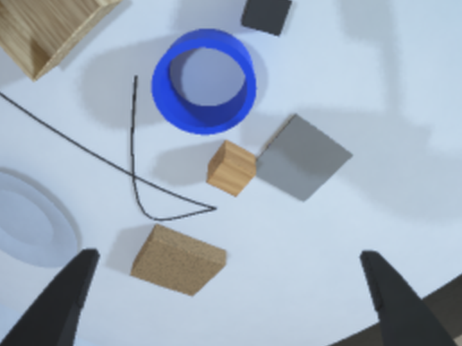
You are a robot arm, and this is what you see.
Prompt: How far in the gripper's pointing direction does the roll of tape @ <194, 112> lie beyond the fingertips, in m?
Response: 0.211

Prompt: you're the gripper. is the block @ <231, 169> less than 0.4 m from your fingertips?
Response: yes

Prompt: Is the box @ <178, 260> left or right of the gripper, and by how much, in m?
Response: left by 0.083

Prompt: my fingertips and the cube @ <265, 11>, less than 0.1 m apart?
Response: no

